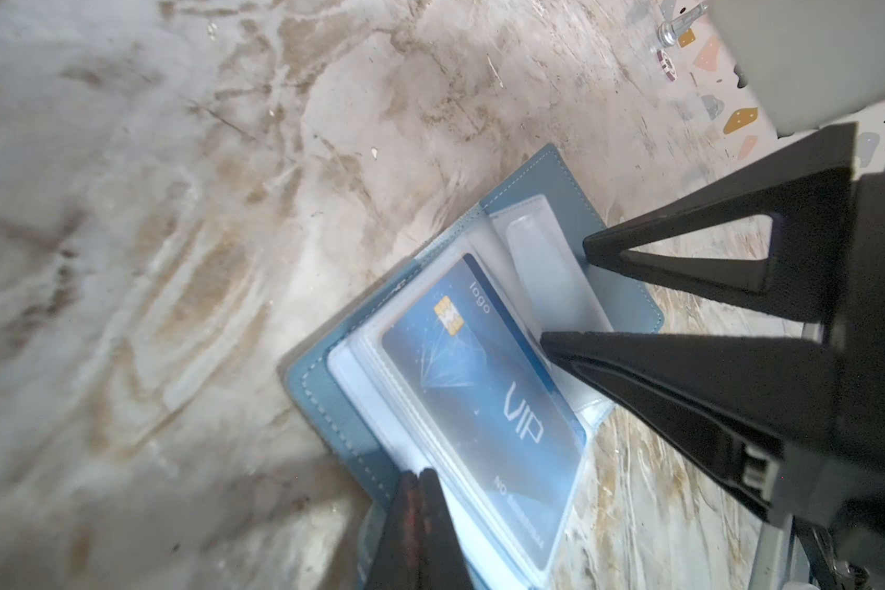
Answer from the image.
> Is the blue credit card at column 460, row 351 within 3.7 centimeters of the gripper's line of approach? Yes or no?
Yes
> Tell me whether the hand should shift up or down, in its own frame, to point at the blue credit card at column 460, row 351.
up
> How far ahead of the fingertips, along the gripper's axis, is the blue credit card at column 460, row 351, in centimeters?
2.8
